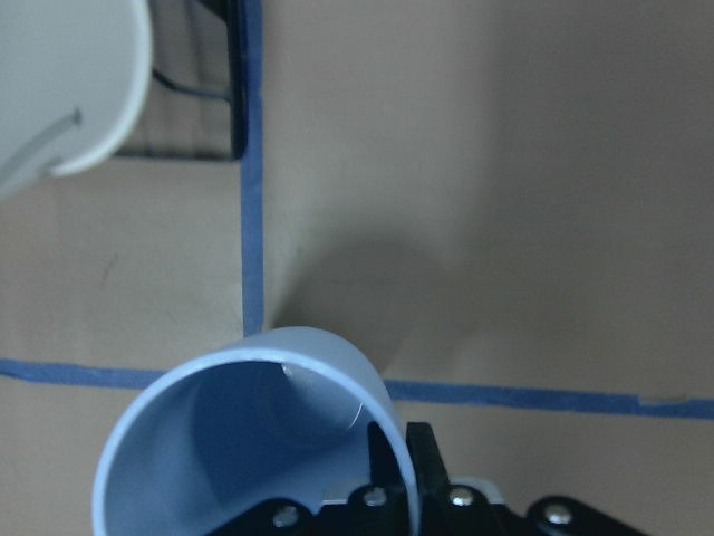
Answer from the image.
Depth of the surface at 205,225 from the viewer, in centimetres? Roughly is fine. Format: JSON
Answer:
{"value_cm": 24}
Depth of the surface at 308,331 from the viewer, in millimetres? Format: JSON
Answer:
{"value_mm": 220}
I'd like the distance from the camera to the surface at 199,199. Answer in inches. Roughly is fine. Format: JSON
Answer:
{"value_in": 9}
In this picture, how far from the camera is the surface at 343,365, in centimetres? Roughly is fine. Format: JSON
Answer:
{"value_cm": 15}
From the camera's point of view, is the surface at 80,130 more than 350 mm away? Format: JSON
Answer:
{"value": false}
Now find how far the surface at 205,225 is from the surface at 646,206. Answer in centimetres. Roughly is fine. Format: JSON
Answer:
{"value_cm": 19}
